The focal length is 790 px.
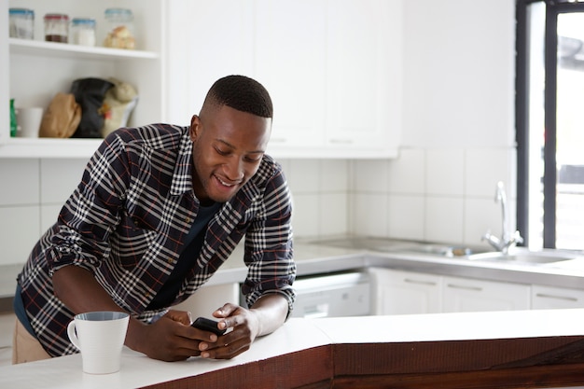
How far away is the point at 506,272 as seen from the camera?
3078 millimetres

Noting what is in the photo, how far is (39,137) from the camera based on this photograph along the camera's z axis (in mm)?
2951

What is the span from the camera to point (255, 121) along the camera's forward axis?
4.90 feet

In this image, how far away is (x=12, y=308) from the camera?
2.48 metres

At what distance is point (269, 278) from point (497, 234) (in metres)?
2.19

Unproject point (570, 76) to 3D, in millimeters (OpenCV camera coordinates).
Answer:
(1237, -522, 3518)

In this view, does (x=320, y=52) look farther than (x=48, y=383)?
Yes

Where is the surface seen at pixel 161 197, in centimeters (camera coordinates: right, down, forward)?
(-28, 1, 167)

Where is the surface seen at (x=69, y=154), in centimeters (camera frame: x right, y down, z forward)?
(-81, -15, 288)

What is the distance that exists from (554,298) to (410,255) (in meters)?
0.67

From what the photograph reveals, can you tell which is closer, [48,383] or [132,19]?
[48,383]

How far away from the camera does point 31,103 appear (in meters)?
3.04

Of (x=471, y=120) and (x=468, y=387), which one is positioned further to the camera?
(x=471, y=120)

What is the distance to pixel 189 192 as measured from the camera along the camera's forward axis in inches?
65.5

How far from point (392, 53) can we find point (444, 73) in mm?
290

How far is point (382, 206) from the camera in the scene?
4.16 metres

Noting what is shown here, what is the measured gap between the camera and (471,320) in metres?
1.61

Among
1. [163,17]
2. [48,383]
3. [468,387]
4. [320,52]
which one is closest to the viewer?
[48,383]

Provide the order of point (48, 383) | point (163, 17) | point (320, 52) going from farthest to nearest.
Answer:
point (320, 52), point (163, 17), point (48, 383)

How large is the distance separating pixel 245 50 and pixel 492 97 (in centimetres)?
118

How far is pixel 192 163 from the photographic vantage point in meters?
1.66

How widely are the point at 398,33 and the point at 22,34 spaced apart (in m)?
1.92

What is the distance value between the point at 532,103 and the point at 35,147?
2184 mm
